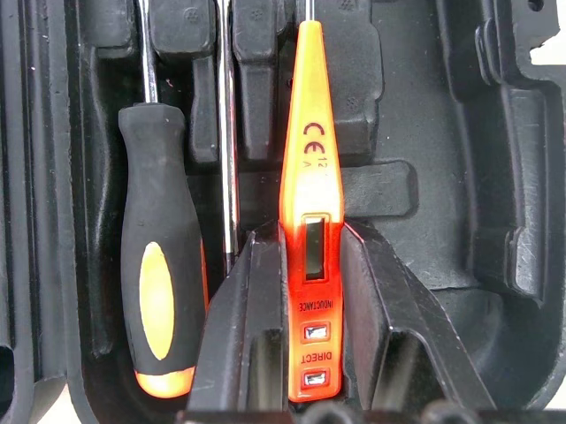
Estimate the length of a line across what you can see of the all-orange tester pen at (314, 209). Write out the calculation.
Physical size ≈ 1.7 cm
Edges: (279, 209), (343, 209)
Size in the image = 343 − 279 = 64 px
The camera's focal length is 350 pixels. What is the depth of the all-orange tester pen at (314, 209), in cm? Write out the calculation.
Distance from the camera = focal length × physical size ÷ size in the image = 350 × 1.7 ÷ 64 = 9.3 cm
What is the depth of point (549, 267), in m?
0.099
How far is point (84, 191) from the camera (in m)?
0.094
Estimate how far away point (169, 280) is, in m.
0.092
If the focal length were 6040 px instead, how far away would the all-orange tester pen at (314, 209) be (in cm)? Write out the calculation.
Distance from the camera = focal length × physical size ÷ size in the image = 6040 × 1.7 ÷ 64 = 160.4 cm
